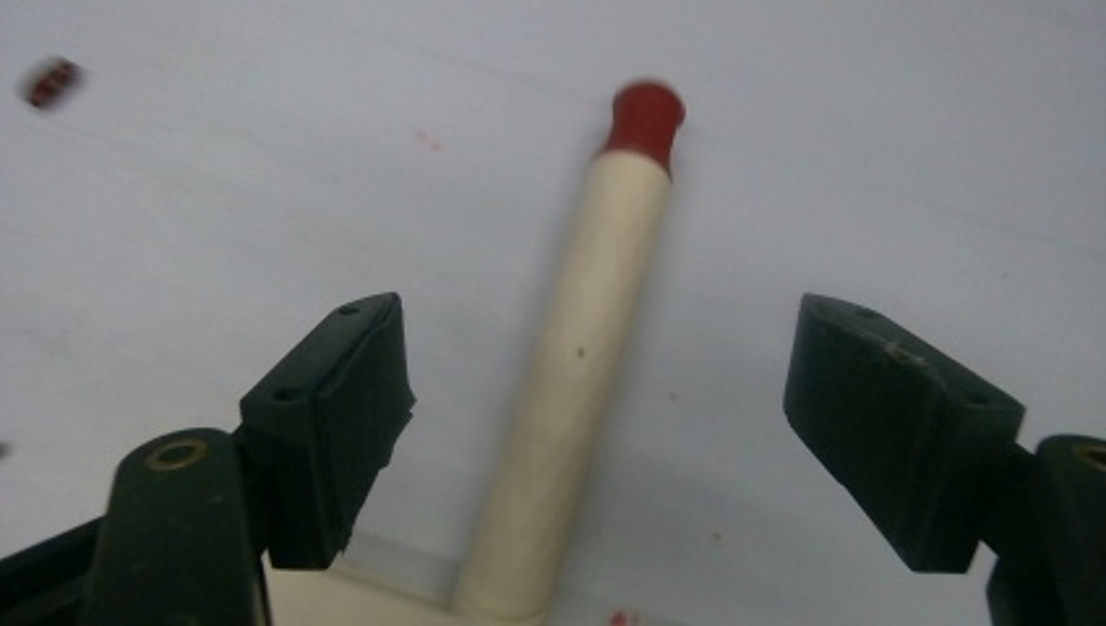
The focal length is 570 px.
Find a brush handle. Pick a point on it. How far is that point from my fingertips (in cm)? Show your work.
Where the fingertips would meet: pixel (596, 345), depth ~ 11.2 cm
Brush handle: pixel (512, 567), depth ~ 13.2 cm
Forward = object depth - fingertip depth = 13.2 - 11.2 = 2.0 cm
Right of the fingertips ~ -1.8 cm
Down from the fingertips ~ 5.3 cm
Distance = sqrt(forward**2 + right**2 + down**2) = sqrt(2.0**2 + (-1.8)**2 + 5.3**2) = 5.9 cm
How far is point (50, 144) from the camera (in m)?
0.17
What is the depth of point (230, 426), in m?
0.14
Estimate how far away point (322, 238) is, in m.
0.16
